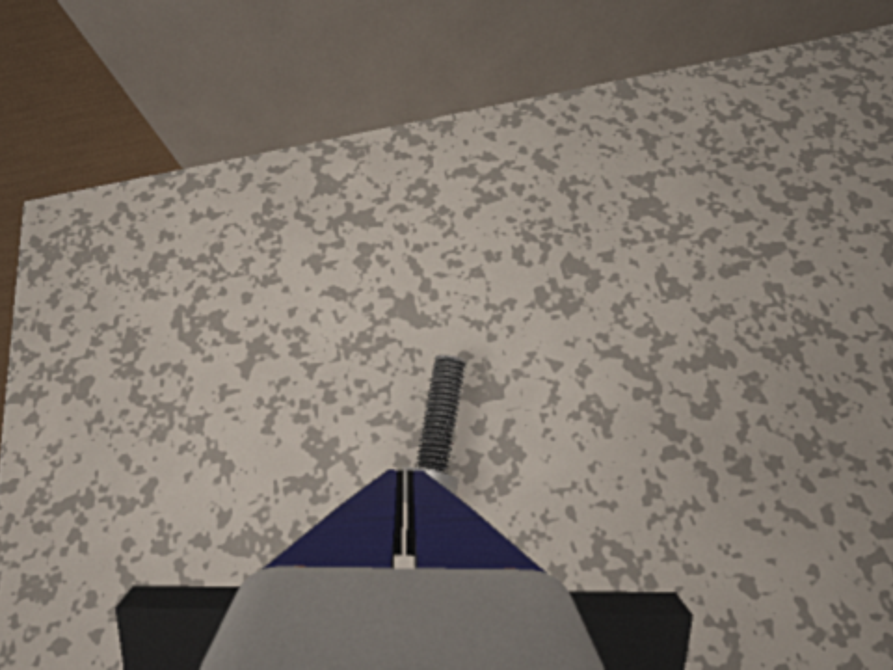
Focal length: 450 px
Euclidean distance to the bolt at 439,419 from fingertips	4.7 inches
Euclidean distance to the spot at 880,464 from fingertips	11.5 inches
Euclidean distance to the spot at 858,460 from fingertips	11.1 inches
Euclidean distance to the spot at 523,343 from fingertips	6.9 inches
